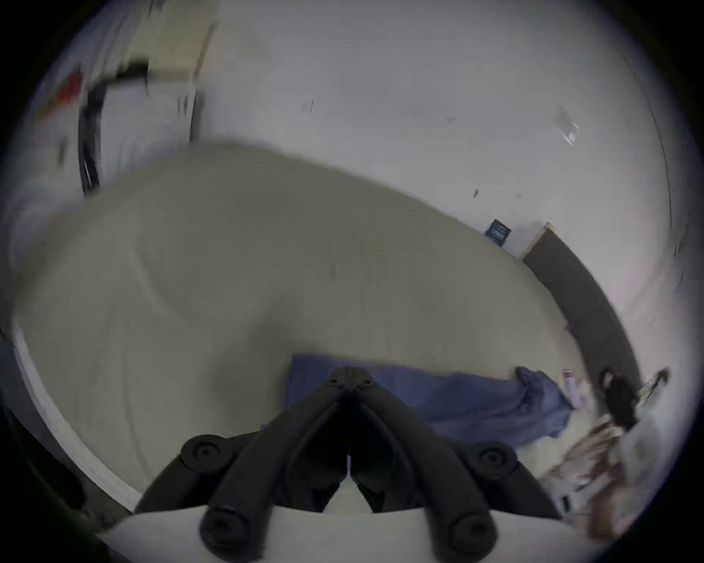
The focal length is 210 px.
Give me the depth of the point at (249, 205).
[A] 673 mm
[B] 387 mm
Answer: B
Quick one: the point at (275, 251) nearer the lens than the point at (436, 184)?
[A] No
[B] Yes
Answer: B
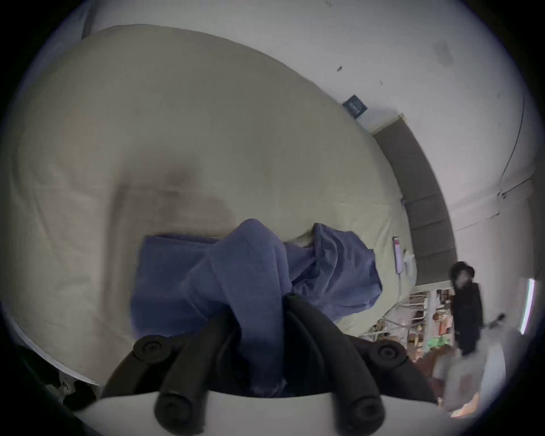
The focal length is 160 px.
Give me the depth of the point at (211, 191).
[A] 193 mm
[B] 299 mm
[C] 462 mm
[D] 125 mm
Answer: A
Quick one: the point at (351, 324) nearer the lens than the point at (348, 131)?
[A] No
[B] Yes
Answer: B
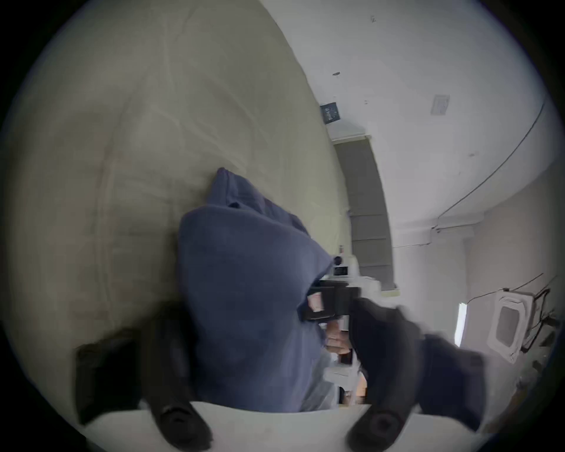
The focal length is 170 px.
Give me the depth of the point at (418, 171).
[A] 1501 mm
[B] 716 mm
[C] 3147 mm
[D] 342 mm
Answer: A
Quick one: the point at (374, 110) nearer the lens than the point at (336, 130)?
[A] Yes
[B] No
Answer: A
